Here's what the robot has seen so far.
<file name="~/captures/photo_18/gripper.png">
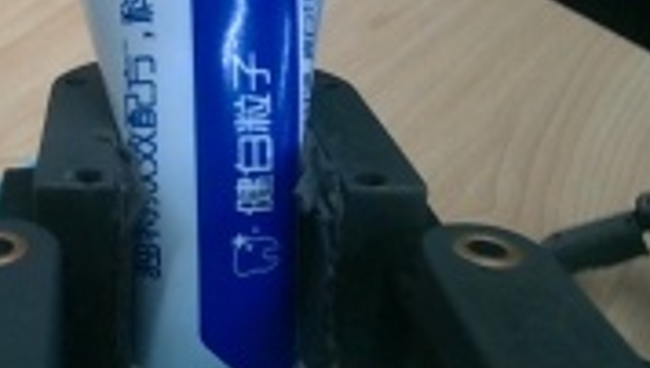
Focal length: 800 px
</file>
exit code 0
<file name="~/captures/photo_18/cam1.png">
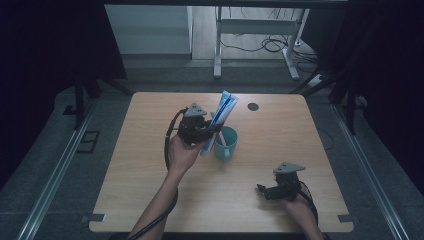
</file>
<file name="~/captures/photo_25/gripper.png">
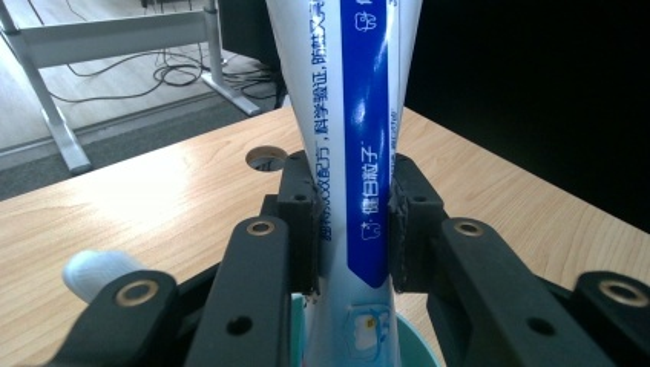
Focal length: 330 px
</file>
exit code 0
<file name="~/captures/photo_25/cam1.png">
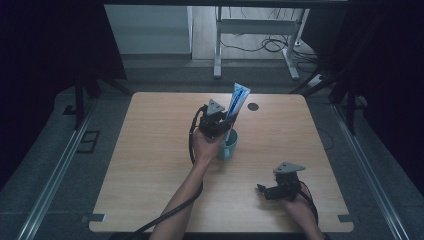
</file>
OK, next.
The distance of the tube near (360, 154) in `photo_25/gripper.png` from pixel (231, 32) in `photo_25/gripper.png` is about 69.7 inches.
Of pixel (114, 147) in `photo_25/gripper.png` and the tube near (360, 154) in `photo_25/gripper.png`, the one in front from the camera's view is the tube near (360, 154) in `photo_25/gripper.png`.
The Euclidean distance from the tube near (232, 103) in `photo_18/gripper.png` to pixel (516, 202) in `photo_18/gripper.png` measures 12.8 inches.
